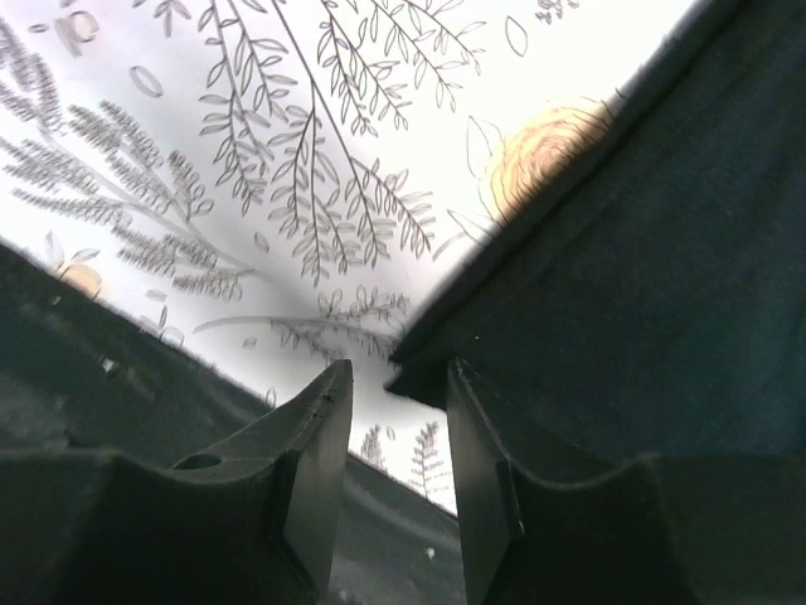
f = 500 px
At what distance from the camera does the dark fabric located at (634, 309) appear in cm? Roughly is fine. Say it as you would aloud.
fifteen centimetres

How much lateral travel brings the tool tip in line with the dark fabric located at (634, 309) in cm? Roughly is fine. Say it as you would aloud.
seven centimetres right

